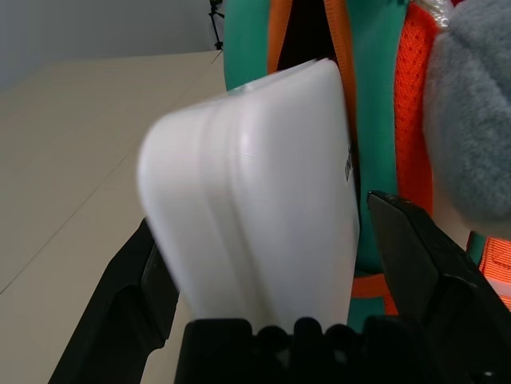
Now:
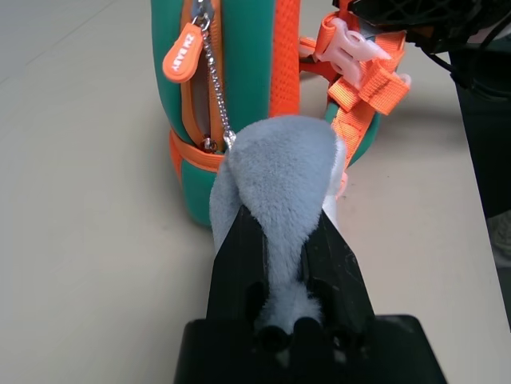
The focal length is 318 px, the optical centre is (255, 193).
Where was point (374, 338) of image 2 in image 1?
on the gripper
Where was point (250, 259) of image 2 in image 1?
on the gripper
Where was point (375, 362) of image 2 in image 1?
on the gripper
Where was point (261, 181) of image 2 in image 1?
moved
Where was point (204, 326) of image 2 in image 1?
on the gripper
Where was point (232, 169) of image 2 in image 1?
moved
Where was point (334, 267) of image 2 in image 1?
on the gripper
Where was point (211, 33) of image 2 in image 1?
moved
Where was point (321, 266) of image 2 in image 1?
on the gripper
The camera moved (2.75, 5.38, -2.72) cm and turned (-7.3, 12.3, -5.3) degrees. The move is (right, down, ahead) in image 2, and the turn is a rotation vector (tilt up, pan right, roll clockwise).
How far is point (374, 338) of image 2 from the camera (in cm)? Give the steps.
Match in image 1: it moves with the camera, so can't triangulate
Depth by eye ≈ 6.1 cm
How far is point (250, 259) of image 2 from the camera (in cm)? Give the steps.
Match in image 1: it moves with the camera, so can't triangulate
Depth by eye ≈ 8.8 cm
